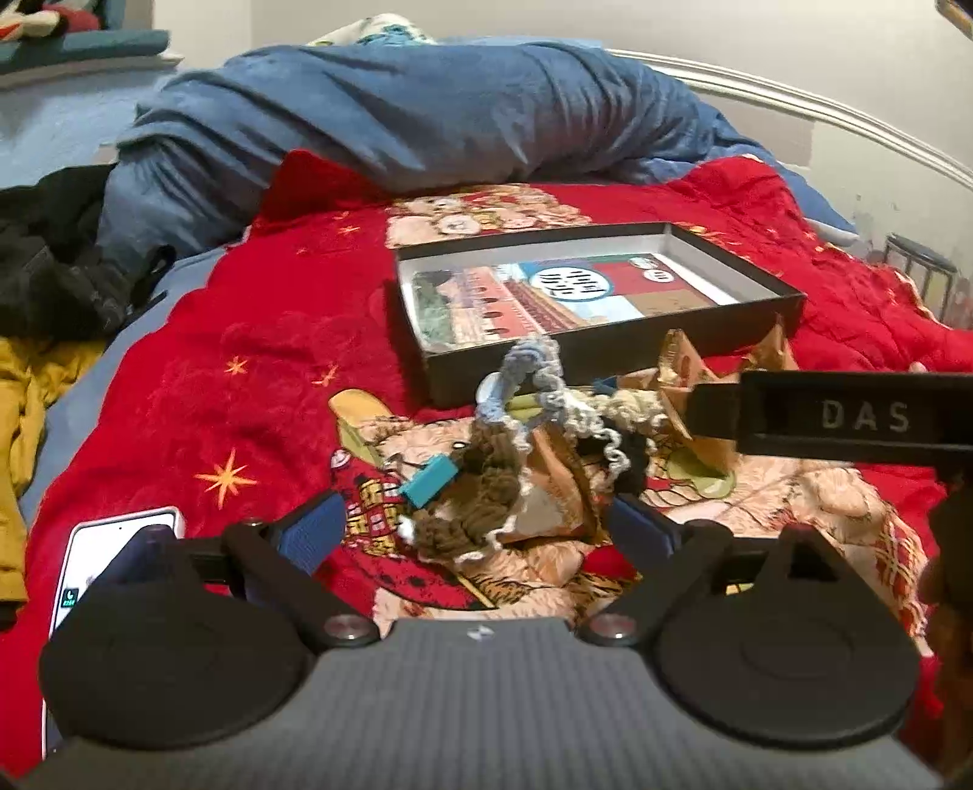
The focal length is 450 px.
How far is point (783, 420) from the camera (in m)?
0.11
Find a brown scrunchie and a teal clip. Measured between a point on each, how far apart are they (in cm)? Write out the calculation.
Brown scrunchie: pixel (481, 505), depth ≈ 17.6 cm
Teal clip: pixel (429, 484), depth ≈ 20.0 cm
Difference in the image plane ≈ 2.4 cm
Depth difference = 20.0 - 17.6 = 2.4 cm
Distance = sqrt(difference in the image plane^2 + depth difference^2) = sqrt(2.4^2 + 2.4^2) = 3.4 cm
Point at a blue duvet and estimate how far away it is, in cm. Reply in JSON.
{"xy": [396, 116], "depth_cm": 63.2}
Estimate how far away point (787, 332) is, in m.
0.33
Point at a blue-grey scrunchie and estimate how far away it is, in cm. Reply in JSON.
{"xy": [536, 365], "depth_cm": 24.6}
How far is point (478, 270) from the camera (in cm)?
45.7
